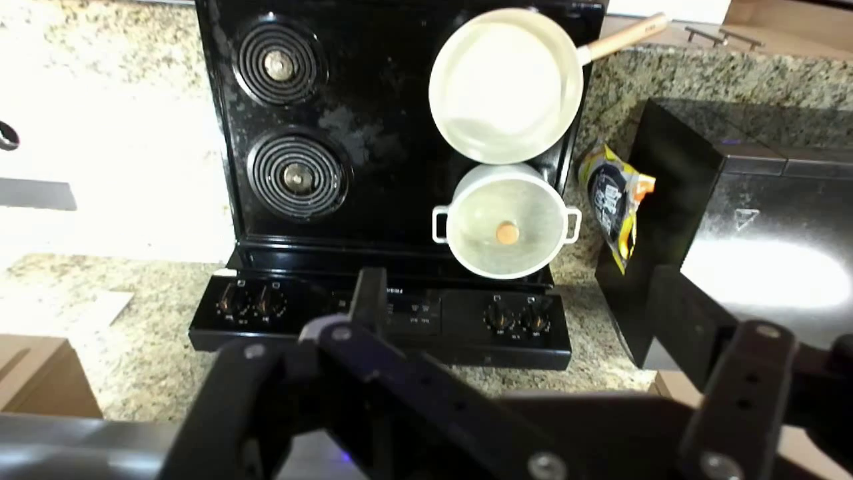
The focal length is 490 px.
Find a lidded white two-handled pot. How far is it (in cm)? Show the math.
Position in the image: (483, 220)
Edge pixels: (447, 222), (566, 222)
Size in the image = 566 − 447 = 119 px
Actual size ≈ 24.1 cm
Depth = focal length × actual size / size in the image = 490 × 24.1 / 119 = 99.2 cm
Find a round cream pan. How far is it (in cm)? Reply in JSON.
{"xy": [506, 87], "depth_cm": 97.0}
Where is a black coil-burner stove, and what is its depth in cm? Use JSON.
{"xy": [386, 201], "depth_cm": 111.9}
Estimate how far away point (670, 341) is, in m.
0.148
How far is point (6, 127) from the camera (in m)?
1.107
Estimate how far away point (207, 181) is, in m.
1.168
